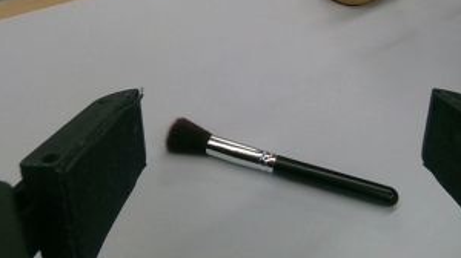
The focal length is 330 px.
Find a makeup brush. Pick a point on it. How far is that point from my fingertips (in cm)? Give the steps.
Where the fingertips would meet: pixel (279, 104), depth: about 11.2 cm
Makeup brush: pixel (191, 140), depth: about 21.9 cm
Ahead = object depth - fingertip depth = 21.9 - 11.2 = 10.7 cm
Right of the fingertips: about -4.8 cm
Down from the fingertips: about 3.0 cm
Total distance = sqrt(ahead^2 + right^2 + down^2) = sqrt(10.7^2 + (-4.8)^2 + 3.0^2) = 12.1 cm
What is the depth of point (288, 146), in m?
0.227
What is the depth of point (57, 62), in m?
0.298
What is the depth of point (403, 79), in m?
0.275
